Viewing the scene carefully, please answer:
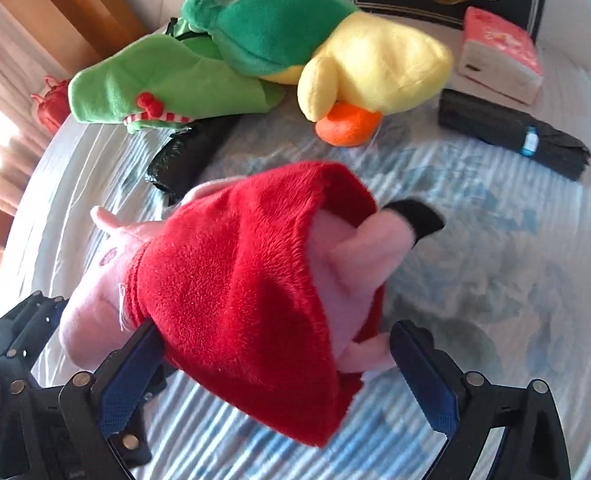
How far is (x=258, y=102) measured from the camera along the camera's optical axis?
0.20m

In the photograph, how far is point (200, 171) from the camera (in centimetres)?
21.4

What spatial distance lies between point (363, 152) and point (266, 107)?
0.303ft

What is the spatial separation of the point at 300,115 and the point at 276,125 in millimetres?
22

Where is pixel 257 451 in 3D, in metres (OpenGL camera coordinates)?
(-0.024, -0.144, -0.141)

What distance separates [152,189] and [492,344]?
0.30 metres

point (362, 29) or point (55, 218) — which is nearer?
point (362, 29)

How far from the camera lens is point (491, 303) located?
13.1cm

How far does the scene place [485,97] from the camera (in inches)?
6.95

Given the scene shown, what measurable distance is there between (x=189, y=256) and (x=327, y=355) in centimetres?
6.2

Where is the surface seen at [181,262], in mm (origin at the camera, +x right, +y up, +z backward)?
(-44, -9, -98)

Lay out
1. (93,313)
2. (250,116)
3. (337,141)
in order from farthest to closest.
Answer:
(250,116), (337,141), (93,313)

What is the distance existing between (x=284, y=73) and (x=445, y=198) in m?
0.14

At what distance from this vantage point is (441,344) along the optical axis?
0.434 feet

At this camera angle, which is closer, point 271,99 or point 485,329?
point 485,329

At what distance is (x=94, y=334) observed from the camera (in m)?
0.11

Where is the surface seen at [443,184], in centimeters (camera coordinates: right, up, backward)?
(10.2, 3.8, -16.3)

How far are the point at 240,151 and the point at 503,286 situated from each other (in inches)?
8.66

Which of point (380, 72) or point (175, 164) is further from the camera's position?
point (175, 164)

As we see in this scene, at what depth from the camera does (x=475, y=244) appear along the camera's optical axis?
0.475 ft

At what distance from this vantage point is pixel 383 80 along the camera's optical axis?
0.444ft

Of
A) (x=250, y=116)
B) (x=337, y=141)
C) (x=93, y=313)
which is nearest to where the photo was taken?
(x=93, y=313)

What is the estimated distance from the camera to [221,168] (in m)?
0.21
